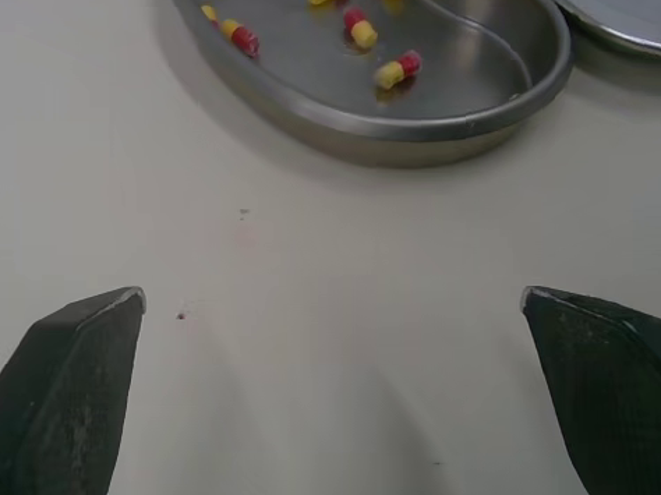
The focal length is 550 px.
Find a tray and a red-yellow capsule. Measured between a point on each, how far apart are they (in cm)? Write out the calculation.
Tray: pixel (490, 36), depth ~ 21.4 cm
Red-yellow capsule: pixel (393, 71), depth ~ 19.8 cm
Gap in the image plane ~ 4.5 cm
Depth gap = 21.4 - 19.8 = 1.6 cm
Total distance = sqrt(gap in the image plane**2 + depth gap**2) = sqrt(4.5**2 + 1.6**2) = 4.8 cm
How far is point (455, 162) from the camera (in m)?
0.182
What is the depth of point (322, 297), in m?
0.155
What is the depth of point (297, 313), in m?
0.152
